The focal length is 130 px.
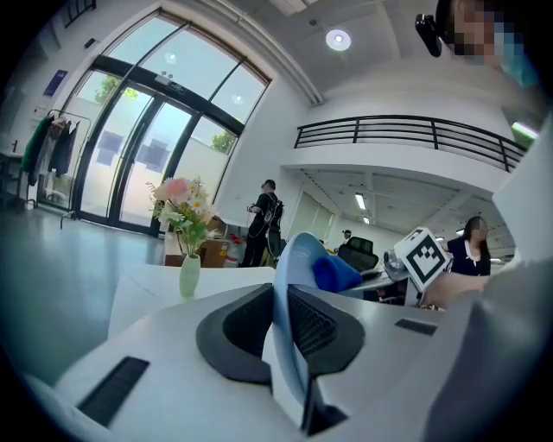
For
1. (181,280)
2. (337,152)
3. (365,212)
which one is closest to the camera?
(181,280)

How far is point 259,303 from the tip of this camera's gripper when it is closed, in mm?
32

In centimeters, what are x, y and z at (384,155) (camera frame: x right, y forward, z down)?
(172.7, 162.0, -103.7)

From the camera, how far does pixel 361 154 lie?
188.0cm

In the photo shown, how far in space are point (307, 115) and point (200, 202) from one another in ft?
14.666

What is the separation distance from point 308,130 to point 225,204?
9.232 ft

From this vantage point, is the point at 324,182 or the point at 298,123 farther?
the point at 324,182

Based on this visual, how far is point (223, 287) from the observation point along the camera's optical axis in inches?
16.74

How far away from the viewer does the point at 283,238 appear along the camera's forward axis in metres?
3.775

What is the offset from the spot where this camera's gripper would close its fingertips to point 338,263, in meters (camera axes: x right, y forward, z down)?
(0.100, 0.100, 0.023)

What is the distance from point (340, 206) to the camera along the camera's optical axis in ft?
17.479

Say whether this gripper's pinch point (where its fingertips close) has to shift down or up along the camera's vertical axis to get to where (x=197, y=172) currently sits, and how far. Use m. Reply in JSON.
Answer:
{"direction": "up", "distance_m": 0.962}

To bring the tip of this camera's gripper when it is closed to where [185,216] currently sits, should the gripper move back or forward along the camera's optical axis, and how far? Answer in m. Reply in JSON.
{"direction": "forward", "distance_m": 0.111}

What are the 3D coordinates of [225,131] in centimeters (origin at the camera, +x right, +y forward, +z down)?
(-106.1, 232.1, -185.6)

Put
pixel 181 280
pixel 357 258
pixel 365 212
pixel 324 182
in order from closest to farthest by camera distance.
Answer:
pixel 181 280, pixel 357 258, pixel 324 182, pixel 365 212

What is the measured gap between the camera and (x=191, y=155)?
2012 mm

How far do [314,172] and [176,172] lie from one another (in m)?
3.229

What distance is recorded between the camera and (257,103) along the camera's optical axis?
245.0cm

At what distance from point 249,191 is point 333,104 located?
3.284m

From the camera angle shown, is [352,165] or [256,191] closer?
[352,165]

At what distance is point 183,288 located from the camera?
0.962 ft

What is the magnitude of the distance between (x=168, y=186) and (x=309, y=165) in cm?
282.0

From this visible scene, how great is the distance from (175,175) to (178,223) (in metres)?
2.449

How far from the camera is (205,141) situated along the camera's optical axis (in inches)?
83.05

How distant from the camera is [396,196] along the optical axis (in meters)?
2.524

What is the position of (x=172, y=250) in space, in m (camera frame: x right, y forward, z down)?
(-1.266, 1.314, 0.374)

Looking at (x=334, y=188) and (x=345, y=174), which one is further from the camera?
(x=334, y=188)
